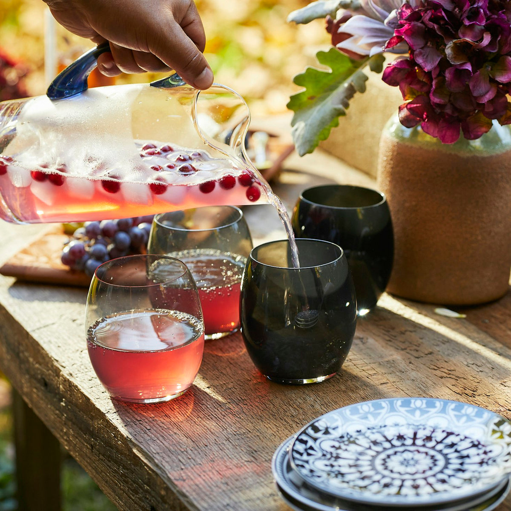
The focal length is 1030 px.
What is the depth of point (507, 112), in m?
0.872
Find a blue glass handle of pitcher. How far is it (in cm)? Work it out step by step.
Position in the image: (81, 74)
Edge pixels: (53, 80), (176, 73)
Span in pixels = √((176 - 53)² + (80 - 73)²) = 123 px
Actual span ≈ 10.2 cm
Distance = focal length · actual span / span in pixels = 1030 · 10.2 / 123 = 85.4 cm
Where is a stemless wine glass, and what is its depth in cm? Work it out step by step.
Position in the image: (144, 328)
Edge pixels: (138, 255), (150, 401)
Span in pixels = √((150 - 138)² + (401 - 255)²) = 146 px
Actual span ≈ 11.5 cm
Distance = focal length · actual span / span in pixels = 1030 · 11.5 / 146 = 81.1 cm
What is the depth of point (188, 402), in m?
0.825
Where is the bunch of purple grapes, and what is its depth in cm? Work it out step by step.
Position in the image: (105, 242)
Edge pixels: (60, 259), (150, 225)
Span in pixels = √((150 - 60)² + (259 - 225)²) = 96 px
Actual span ≈ 9.9 cm
Distance = focal length · actual span / span in pixels = 1030 · 9.9 / 96 = 106.2 cm
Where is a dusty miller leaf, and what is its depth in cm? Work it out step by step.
Position in the image: (324, 97)
Edge pixels: (295, 146), (348, 57)
Span in pixels = √((348 - 295)² + (146 - 57)²) = 104 px
Actual span ≈ 9.7 cm
Distance = focal length · actual span / span in pixels = 1030 · 9.7 / 104 = 96.1 cm
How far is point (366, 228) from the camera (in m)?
0.930
